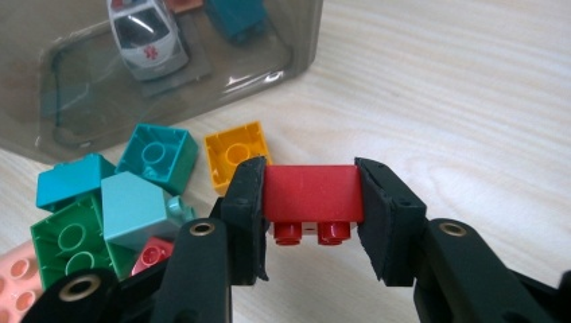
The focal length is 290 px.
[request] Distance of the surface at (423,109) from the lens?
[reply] 0.182 m
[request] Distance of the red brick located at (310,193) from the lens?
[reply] 0.093 m
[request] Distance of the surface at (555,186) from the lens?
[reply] 0.154 m
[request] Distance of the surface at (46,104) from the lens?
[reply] 0.208 m
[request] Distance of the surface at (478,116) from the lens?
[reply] 0.177 m
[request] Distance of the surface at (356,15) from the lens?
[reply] 0.225 m
